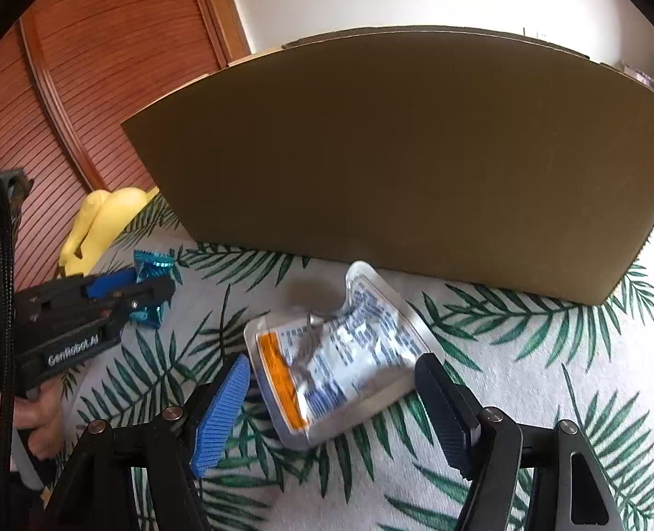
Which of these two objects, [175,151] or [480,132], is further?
[175,151]

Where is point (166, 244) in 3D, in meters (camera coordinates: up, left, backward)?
(0.021, 0.150, -0.236)

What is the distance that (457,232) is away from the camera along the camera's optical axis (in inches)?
4.60

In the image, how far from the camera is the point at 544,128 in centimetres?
6.5

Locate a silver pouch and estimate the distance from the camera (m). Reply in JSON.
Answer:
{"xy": [339, 346], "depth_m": 0.117}

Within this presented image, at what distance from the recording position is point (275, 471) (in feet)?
0.318

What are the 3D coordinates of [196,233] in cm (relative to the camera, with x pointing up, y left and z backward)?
(2.7, 10.6, -21.3)

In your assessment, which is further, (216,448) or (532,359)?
(532,359)

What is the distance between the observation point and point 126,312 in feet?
0.449

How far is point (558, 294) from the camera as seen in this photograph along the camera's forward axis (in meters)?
0.113

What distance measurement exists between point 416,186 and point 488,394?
9.4 cm

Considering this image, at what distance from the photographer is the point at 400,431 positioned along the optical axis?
0.100m

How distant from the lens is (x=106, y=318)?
0.114 m

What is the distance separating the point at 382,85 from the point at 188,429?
12.1cm

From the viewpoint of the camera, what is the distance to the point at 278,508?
3.34 inches

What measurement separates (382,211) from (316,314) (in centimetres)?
5.7

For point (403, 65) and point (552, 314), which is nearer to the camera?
point (403, 65)

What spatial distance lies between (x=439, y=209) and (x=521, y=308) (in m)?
0.070
